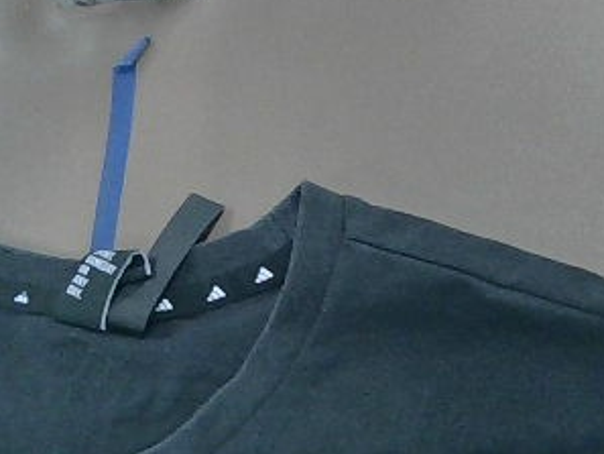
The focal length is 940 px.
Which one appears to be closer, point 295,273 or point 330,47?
point 295,273

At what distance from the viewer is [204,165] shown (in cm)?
35.2

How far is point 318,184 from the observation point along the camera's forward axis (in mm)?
338

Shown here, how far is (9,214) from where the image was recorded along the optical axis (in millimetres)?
370

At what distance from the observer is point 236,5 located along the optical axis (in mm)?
367

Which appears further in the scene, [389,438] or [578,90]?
[578,90]

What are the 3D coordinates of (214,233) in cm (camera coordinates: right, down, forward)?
(-3.2, 0.2, 34.4)

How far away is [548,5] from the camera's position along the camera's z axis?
33.4cm

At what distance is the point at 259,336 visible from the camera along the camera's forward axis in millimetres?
320

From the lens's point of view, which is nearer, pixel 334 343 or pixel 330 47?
pixel 334 343

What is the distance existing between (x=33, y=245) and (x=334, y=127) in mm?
126

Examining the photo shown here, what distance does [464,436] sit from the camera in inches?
11.59

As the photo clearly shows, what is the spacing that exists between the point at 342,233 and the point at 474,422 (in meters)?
0.07

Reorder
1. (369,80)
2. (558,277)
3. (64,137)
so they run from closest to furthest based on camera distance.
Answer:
(558,277) < (369,80) < (64,137)

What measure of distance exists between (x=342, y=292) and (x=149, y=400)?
0.260ft

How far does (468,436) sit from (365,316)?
0.05 metres

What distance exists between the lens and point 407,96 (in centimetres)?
33.8

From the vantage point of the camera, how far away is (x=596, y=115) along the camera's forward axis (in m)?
0.32

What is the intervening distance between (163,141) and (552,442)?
6.96 inches

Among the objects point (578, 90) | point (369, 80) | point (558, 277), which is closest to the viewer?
point (558, 277)

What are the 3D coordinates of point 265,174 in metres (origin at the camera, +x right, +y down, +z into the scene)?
(-0.014, -0.019, 0.344)

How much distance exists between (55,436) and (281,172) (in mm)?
126

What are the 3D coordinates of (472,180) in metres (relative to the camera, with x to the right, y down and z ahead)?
(0.057, -0.015, 0.323)
